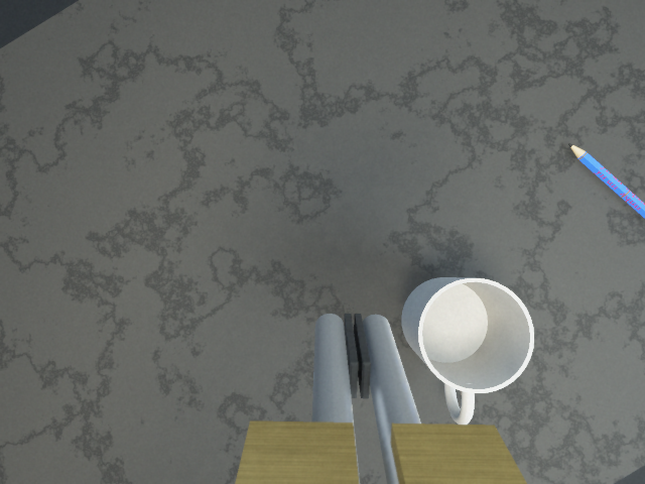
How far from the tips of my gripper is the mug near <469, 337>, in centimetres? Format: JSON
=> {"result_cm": 34}
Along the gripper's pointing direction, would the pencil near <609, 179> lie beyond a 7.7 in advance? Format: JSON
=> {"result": true}
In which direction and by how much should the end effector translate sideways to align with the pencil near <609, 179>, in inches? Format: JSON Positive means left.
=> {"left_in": -11}
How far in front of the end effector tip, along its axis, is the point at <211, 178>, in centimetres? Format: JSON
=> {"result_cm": 35}
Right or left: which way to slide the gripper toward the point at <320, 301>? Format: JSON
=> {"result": "left"}
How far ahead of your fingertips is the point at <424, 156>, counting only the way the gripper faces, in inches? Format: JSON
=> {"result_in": 13}
